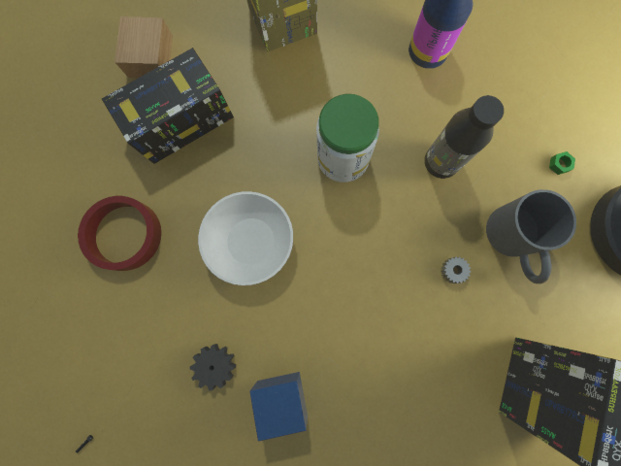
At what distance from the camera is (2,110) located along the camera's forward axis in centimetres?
54.6

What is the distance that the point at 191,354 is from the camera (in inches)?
19.15

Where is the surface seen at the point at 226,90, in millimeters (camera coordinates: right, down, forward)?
(-115, -197, 541)

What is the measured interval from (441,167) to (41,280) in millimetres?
528

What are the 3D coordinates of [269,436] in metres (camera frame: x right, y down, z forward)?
(-0.044, 0.219, 0.419)

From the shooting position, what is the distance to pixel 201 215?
20.24 inches

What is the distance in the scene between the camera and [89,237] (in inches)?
19.68

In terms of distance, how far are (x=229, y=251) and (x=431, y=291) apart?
0.867 feet

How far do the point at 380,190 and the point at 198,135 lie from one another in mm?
255

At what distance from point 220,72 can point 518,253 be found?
46.4 centimetres

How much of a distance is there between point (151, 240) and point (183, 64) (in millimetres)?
216

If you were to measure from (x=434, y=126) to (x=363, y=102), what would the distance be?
6.33 inches

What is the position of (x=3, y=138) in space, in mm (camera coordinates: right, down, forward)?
(-413, -128, 539)

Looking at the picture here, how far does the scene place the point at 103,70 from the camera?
551 millimetres

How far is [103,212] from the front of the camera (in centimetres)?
50.8

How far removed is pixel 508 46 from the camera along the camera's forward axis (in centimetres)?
54.0

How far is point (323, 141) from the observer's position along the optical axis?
422mm

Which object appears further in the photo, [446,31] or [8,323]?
[8,323]

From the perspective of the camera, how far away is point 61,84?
1.802 ft
